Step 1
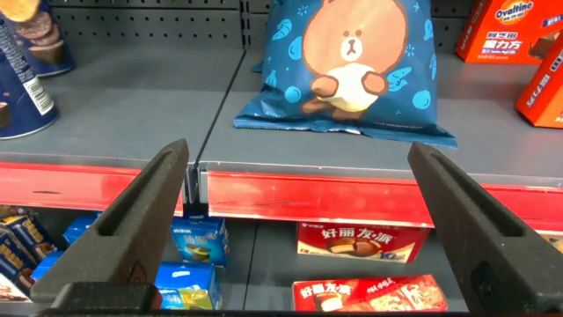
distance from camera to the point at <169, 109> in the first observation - 32.5 cm
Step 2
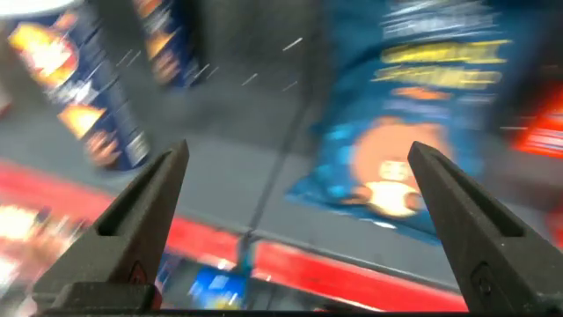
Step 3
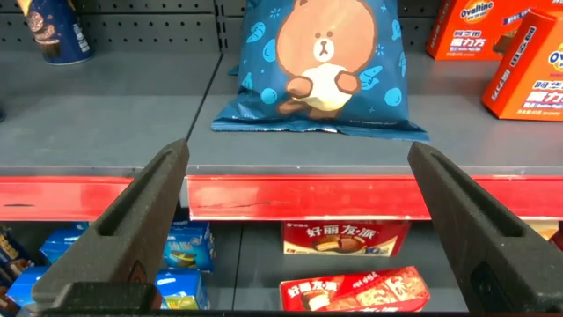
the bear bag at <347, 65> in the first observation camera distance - 24.8 cm
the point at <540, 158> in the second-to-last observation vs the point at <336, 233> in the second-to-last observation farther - the point at <540, 158> in the second-to-last observation
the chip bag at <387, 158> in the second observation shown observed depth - 28.1 cm
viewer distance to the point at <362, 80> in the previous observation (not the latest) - 30.2 cm
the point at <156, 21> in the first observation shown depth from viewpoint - 45.5 cm
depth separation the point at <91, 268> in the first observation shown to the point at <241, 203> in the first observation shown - 18.5 cm
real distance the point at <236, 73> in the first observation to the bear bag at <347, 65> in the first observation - 19.5 cm
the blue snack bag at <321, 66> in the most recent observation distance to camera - 25.5 cm
